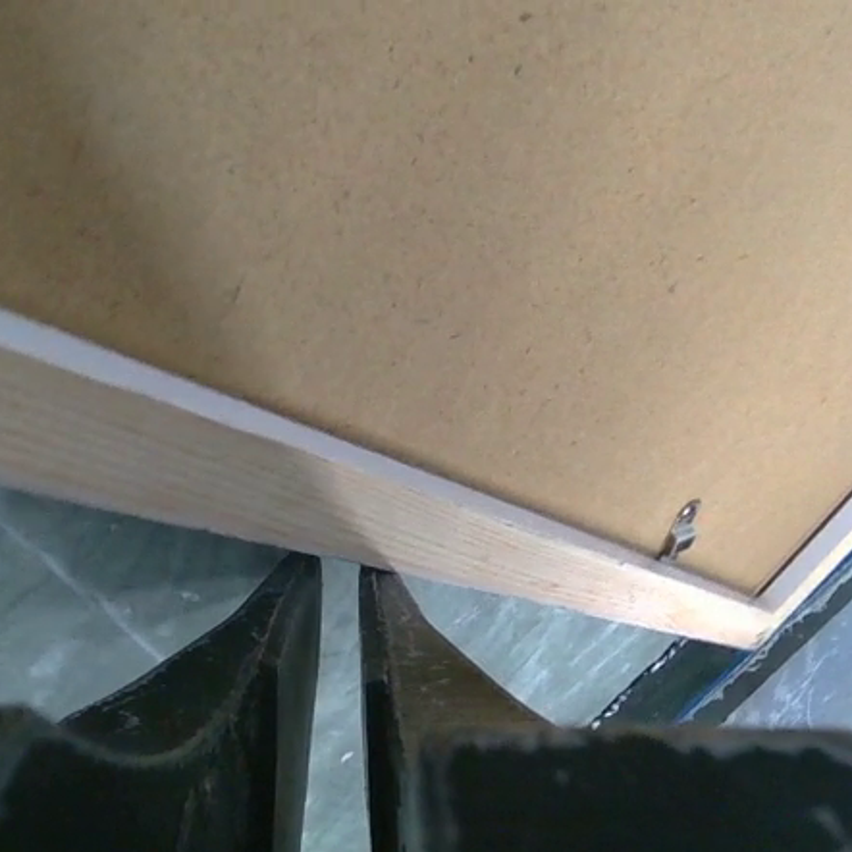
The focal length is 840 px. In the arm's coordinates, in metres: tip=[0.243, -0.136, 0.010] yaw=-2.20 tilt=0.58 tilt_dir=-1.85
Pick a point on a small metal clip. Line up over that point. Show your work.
Small metal clip: at (683, 531)
Spot straight below the gripper: (336, 563)
Error right in the image ≈ 0.097 m
Error up in the image ≈ -0.037 m (as if seen from straight overhead; perspective puts the point's pixel above the landing spot)
Image right, in the arm's axes = (cos(yaw), sin(yaw)) = (cos(-2.20), sin(-2.20)) = (-0.589, -0.808)
Image up, in the arm's axes = (-sin(yaw), cos(yaw)) = (0.808, -0.589)
Move = error right * image right + error up * image up = 0.097 * (-0.589, -0.808) + (-0.037) * (0.808, -0.589) = (-0.087, -0.057) m
Goal = tip + move = (0.243, -0.136) + (-0.087, -0.057) = (0.156, -0.193) m
Distance to move = sqrt((-0.087)^2 + (-0.057)^2) = 0.104 m
Lined up before moving (within 0.02 m)? 0.104 >= 0.02, so no
